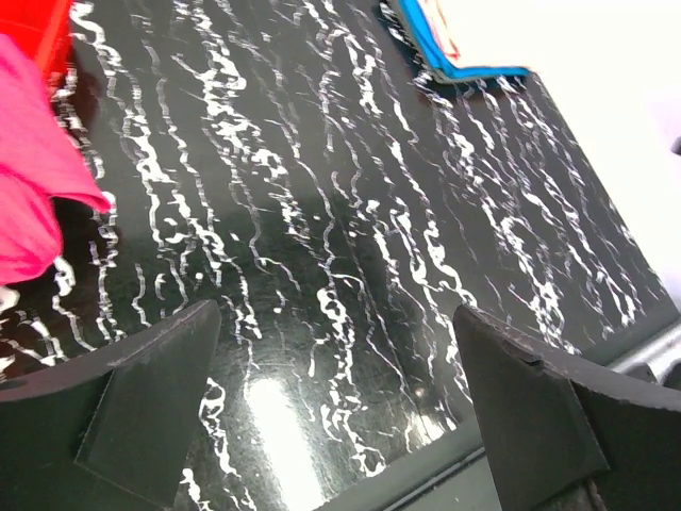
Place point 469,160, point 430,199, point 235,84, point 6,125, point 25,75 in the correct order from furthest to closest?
point 469,160 → point 430,199 → point 235,84 → point 25,75 → point 6,125

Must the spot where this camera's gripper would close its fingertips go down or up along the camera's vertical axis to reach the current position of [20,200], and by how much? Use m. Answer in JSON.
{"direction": "up", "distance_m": 0.063}

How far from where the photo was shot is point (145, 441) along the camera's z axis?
0.095 m

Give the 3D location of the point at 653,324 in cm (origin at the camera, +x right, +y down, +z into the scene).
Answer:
(49.4, 10.2, 65.0)

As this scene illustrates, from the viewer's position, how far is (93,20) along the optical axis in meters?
0.496

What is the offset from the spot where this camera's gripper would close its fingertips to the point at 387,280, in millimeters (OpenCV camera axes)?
(58, 7, 362)

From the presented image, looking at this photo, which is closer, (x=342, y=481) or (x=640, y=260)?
(x=342, y=481)

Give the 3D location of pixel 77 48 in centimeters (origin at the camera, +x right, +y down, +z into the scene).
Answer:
(-30.8, -24.5, 47.6)

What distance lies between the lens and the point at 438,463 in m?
0.461

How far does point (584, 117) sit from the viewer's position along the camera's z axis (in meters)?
0.776

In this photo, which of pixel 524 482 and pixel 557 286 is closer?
pixel 524 482

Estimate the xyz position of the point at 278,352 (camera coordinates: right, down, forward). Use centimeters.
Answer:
(-6.7, 9.9, 43.8)

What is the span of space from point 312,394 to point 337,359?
4.7 centimetres

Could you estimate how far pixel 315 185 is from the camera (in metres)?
0.523

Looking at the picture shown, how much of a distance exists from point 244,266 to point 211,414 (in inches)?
6.08

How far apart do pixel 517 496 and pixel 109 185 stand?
1.525 ft

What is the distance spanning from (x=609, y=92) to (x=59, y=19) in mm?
828

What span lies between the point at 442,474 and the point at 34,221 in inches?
18.06

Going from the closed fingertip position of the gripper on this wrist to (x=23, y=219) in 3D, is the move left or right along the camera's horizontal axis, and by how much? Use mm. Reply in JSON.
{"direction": "left", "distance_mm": 236}

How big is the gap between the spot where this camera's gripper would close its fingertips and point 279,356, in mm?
306

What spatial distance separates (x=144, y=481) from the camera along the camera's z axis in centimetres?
9.5

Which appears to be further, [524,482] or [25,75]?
[25,75]

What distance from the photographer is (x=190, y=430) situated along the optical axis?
12.5cm

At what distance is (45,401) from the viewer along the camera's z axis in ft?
0.207

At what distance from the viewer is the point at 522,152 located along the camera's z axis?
2.234ft

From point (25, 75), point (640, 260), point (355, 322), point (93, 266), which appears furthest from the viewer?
point (640, 260)

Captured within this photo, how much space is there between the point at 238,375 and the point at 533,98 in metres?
0.689
